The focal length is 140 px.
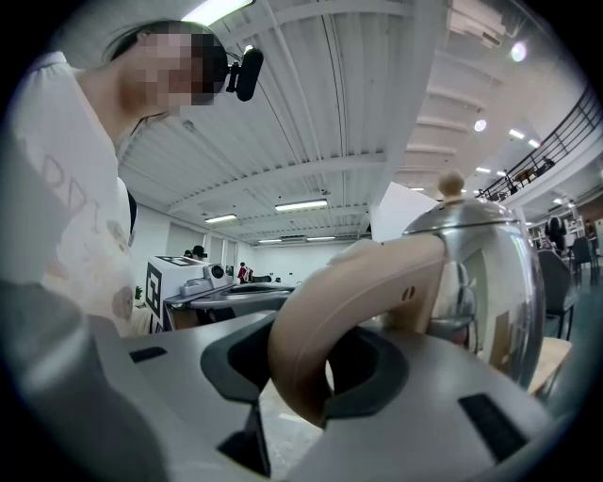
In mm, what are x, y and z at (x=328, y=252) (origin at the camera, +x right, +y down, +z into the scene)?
(958, 450, 5493)

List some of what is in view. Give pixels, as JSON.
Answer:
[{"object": "beige curved handle", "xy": [377, 273]}]

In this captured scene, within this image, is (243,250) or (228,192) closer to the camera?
(228,192)

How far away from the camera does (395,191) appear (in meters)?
3.39

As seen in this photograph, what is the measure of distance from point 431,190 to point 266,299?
945.8 cm

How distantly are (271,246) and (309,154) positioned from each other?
4251 mm

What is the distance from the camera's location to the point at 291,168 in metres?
2.23

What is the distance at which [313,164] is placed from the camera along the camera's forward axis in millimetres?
2134

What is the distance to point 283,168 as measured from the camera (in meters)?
2.28

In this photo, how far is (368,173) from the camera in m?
2.41

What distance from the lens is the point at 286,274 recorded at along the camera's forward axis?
214.17 inches

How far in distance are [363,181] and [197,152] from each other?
3050mm

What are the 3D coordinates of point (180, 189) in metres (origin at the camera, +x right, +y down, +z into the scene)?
(-2.845, -1.193, 2.563)

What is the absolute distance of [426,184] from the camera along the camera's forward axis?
5.79m

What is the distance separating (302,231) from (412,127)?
4533mm

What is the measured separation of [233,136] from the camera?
1573mm

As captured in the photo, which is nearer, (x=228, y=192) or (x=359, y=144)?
(x=359, y=144)

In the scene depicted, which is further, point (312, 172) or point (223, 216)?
point (223, 216)
